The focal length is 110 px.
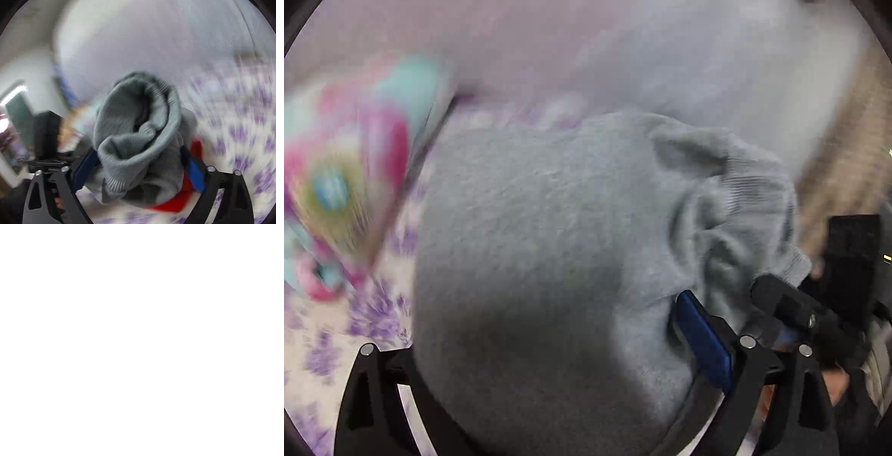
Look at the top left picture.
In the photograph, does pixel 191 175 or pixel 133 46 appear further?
pixel 133 46

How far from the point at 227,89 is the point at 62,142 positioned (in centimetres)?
88.7

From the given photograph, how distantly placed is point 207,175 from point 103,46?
67.9 centimetres

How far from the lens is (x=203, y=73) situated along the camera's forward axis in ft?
1.098

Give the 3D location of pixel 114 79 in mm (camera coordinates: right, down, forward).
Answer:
(-150, -205, 654)

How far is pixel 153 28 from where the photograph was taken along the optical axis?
0.365 metres

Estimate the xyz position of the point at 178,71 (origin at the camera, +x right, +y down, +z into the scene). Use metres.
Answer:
(0.184, -0.187, 0.449)

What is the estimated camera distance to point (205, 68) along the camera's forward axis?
328 mm

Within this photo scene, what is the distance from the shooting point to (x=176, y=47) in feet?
1.243

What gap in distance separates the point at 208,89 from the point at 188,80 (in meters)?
0.105

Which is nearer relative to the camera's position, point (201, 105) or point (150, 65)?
point (201, 105)

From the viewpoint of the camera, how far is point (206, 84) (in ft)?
1.047

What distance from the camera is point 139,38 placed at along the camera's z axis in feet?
1.401

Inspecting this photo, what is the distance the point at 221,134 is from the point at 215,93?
0.154 meters

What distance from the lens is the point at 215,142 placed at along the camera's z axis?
0.193m

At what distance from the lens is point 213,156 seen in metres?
0.174

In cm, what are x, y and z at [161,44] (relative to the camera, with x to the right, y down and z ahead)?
(10.4, -30.3, 40.5)

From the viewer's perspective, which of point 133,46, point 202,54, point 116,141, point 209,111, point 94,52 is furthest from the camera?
point 94,52

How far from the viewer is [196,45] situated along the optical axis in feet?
1.050

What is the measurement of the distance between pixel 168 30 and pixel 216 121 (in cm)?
39.1

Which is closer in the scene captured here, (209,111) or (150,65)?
(209,111)

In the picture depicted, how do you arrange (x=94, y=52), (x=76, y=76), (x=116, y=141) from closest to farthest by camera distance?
1. (x=116, y=141)
2. (x=94, y=52)
3. (x=76, y=76)

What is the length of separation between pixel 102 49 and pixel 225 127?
2.237 feet
